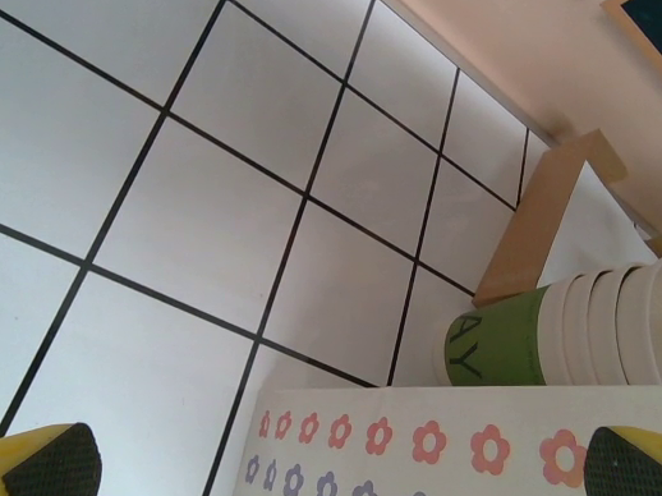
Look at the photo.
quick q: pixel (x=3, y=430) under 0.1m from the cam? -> no
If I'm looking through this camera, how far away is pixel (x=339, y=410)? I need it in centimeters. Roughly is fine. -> Approximately 21cm.
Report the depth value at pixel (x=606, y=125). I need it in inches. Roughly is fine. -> I'd estimate 20in.
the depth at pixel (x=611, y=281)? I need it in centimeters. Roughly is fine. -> It's 26cm away.
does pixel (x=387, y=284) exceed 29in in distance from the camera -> no
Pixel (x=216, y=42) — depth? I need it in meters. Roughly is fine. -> Pixel (x=216, y=42) sits about 0.32m away.
